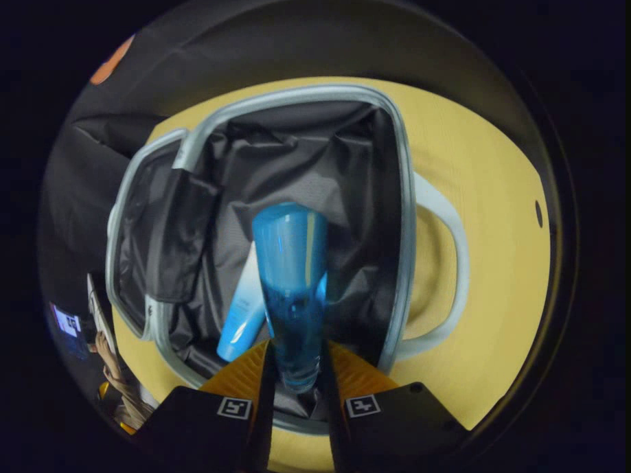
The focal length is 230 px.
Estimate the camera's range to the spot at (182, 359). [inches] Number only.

5.9

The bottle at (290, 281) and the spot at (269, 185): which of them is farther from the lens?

spot at (269, 185)

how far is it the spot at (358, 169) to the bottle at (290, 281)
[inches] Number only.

6.2

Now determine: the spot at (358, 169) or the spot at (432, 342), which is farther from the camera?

spot at (358, 169)

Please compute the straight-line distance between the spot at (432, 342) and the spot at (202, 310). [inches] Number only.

8.5

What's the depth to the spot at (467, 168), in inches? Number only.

8.0

